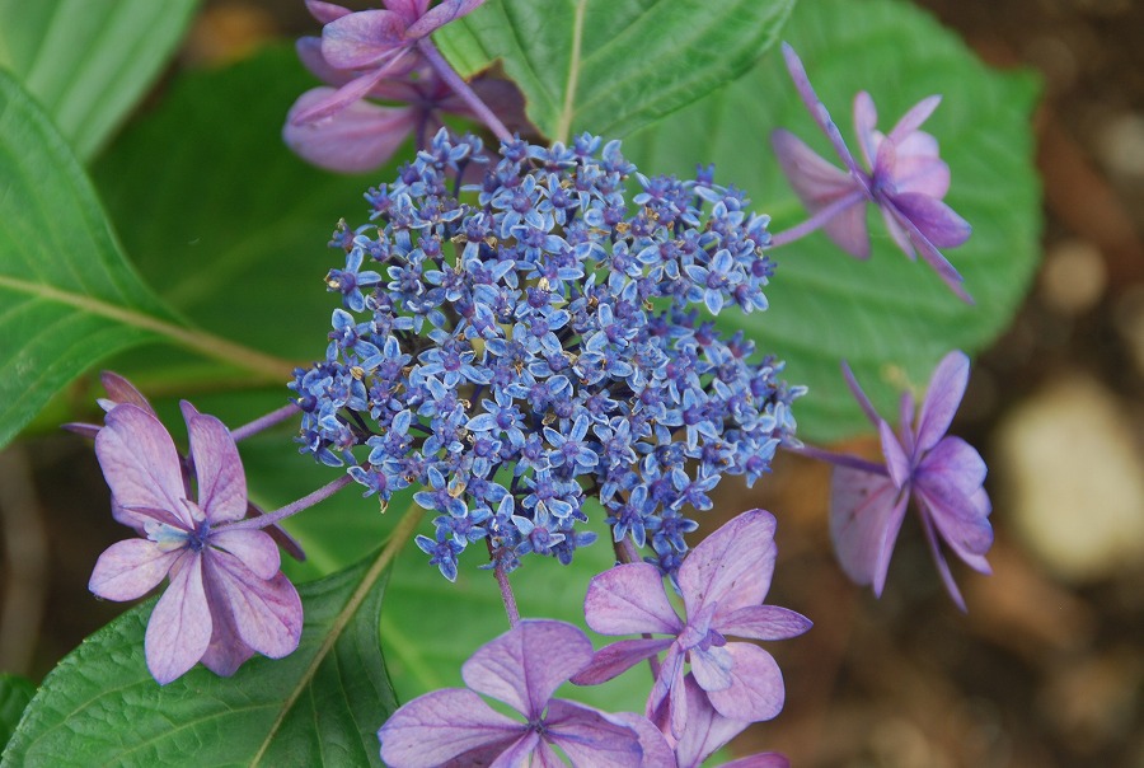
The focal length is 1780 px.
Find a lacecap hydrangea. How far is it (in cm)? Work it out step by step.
Location: (545, 351)
Edge pixels: (298, 370), (778, 363)
Apparent size = √((778 − 298)² + (370 − 363)²) = 480 px
True size ≈ 7.6 cm
Depth = focal length × true size ÷ apparent size = 1780 × 7.6 ÷ 480 = 28.2 cm
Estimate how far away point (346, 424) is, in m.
0.28
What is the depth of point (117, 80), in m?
0.40
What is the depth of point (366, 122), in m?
0.33
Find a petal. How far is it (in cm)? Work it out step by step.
Location: (528, 664)
Edge pixels: (469, 685), (590, 641)
Apparent size = √((590 − 469)² + (685 − 641)²) = 129 px
True size ≈ 1.8 cm
Depth = focal length × true size ÷ apparent size = 1780 × 1.8 ÷ 129 = 24.8 cm
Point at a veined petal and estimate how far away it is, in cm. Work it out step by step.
Location: (348, 134)
Edge pixels: (282, 134), (408, 134)
Apparent size = 408 − 282 = 126 px
True size ≈ 2.3 cm
Depth = focal length × true size ÷ apparent size = 1780 × 2.3 ÷ 126 = 32.5 cm
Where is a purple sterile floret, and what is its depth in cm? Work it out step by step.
Location: (191, 547)
Edge pixels: (130, 404), (239, 664)
Apparent size = √((239 − 130)² + (664 − 404)²) = 282 px
True size ≈ 4.2 cm
Depth = focal length × true size ÷ apparent size = 1780 × 4.2 ÷ 282 = 26.5 cm
